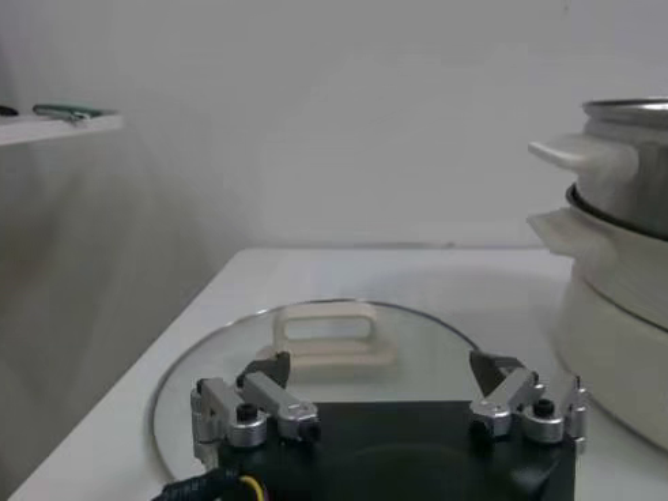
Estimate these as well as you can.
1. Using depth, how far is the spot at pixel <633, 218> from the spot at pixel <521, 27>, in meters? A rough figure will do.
0.41 m
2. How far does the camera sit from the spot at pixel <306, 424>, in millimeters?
148 mm
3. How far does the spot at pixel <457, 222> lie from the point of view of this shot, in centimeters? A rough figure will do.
67 cm
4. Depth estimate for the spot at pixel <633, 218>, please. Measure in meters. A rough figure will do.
0.27 m
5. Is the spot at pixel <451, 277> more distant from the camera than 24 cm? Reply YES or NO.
YES
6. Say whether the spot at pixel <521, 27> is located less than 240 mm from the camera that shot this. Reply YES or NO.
NO
